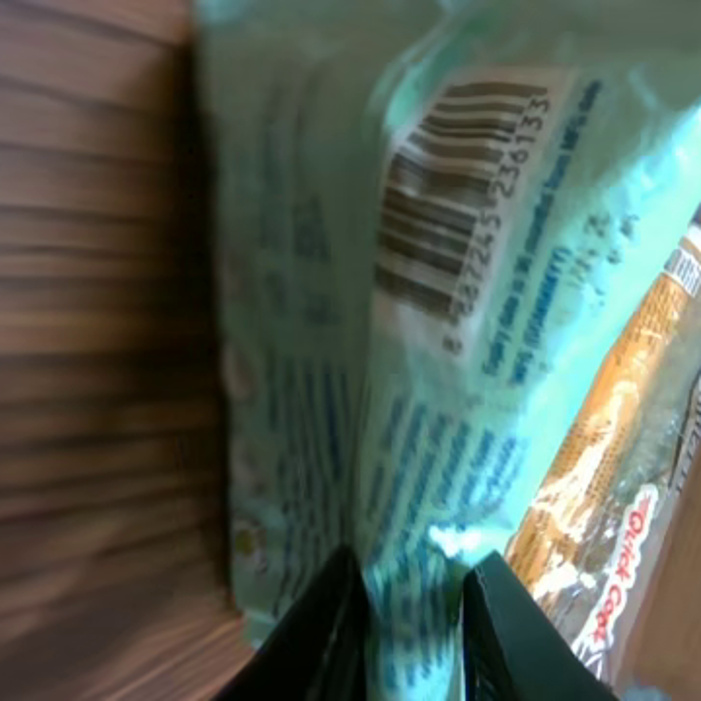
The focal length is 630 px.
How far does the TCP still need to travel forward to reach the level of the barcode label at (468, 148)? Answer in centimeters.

1.2 centimeters

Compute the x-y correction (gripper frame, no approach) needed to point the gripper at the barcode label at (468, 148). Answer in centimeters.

0.7 centimeters right, 6.1 centimeters up

